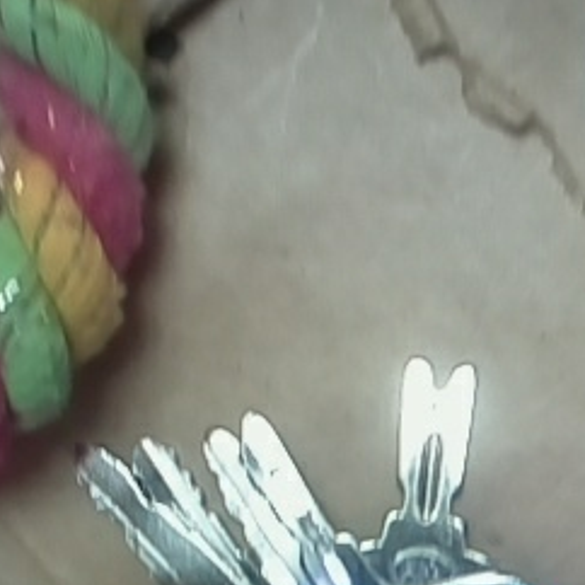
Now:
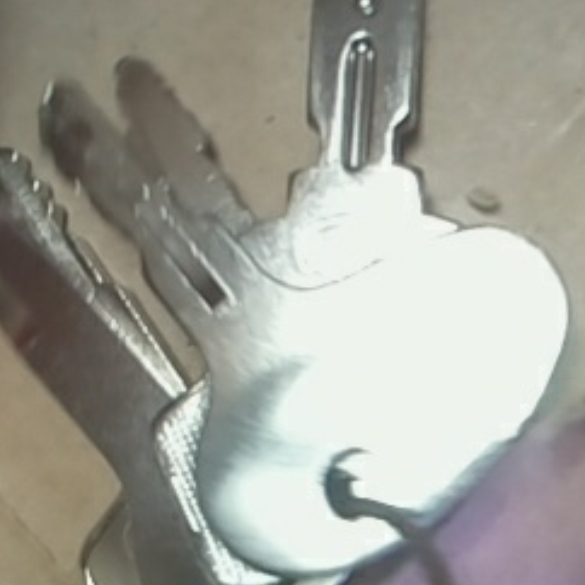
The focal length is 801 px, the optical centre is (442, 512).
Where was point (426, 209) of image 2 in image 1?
[467, 544]
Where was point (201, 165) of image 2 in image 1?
[312, 482]
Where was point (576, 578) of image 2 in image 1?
out of view
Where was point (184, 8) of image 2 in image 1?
[311, 376]
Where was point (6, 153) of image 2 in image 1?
[166, 441]
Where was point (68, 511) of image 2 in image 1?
out of view
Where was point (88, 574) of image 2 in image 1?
out of view
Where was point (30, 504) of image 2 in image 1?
out of view
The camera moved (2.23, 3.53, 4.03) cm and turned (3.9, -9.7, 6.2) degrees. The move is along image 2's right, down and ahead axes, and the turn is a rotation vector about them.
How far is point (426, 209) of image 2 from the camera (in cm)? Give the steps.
In image 1: (467, 544)
Lens distortion: small
With the camera's turn undone = (467, 544) rotated by (-3.9, 9.7, -6.2) degrees = (611, 590)
Shift in y = 590 - 209 = 381 px
Pixels from centre = 590 - 512 = 78 px
Depth = (focal length * move down - pixels from centre * move ahead) / shift = (801 * 3.53 - 78 * 4.03) / 381 = (2827.53 - 314.34) / 381 = 2513.19 / 381 = 6.6 cm
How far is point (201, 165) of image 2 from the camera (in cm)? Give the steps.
In image 1: (312, 482)
Lens distortion: too large to triangulate
Depth ≈ 7.0 cm
